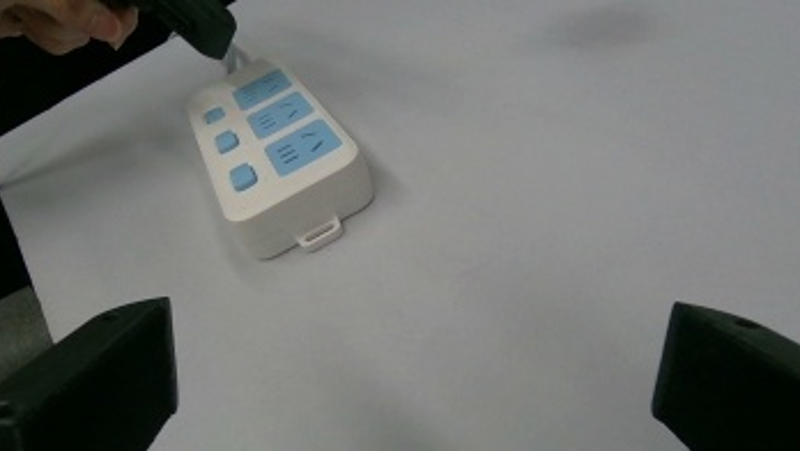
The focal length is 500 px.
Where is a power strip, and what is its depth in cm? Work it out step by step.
Position in the image: (283, 159)
Opposite edges: (217, 195), (336, 124)
Span in pixels = √((336 - 217)² + (195 - 124)²) = 139 px
Actual span ≈ 6.8 cm
Distance from the camera = focal length × actual span / span in pixels = 500 × 6.8 / 139 = 24.5 cm
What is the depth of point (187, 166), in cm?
33.1
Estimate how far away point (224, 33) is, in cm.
26.5
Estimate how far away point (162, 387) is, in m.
0.091
